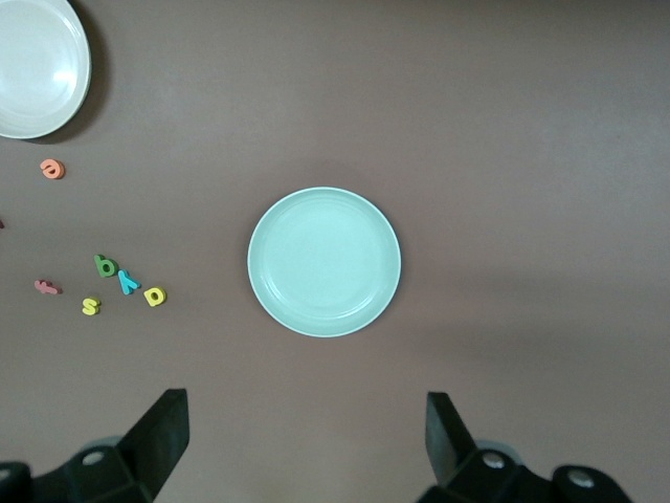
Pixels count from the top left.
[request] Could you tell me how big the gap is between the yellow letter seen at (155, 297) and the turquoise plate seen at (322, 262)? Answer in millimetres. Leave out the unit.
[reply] 130
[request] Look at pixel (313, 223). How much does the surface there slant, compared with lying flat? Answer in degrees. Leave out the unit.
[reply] 3
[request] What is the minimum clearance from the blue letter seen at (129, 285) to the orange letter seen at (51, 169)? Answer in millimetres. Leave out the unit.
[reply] 146
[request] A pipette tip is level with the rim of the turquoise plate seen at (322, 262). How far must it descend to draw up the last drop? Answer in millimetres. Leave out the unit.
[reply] 19
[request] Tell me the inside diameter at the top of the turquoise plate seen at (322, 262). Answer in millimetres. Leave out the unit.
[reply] 189
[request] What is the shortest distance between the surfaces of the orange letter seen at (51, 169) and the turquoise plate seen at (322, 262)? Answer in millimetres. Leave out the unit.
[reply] 271
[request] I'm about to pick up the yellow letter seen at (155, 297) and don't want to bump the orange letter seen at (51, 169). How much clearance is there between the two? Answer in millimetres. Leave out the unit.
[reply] 189
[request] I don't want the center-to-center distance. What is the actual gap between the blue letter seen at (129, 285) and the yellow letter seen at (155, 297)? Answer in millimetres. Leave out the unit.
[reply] 12
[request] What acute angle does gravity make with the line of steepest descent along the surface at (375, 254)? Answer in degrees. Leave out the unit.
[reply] 68
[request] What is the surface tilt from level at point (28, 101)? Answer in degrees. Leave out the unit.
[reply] 4
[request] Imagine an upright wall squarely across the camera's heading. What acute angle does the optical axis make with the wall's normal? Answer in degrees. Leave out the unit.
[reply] 79
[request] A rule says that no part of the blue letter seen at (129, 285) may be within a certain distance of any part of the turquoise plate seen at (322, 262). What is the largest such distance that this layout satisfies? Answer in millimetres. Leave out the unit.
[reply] 163
